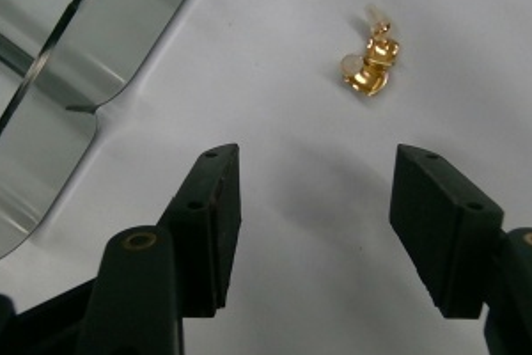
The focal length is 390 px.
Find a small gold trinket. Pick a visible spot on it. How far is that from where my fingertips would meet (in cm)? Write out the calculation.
Where the fingertips would meet: at (315, 191), depth ≈ 11.2 cm
Small gold trinket: at (364, 68), depth ≈ 11.8 cm
Forward = object depth − fingertip depth = 11.8 − 11.2 = 0.6 cm
Right of the fingertips ≈ 1.6 cm
Down from the fingertips ≈ -3.7 cm
Distance = √(forward² + right² + down²) = √(0.6² + 1.6² + (-3.7)²) = 4.1 cm
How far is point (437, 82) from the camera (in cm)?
12.1
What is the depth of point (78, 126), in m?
0.129
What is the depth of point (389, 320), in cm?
13.0
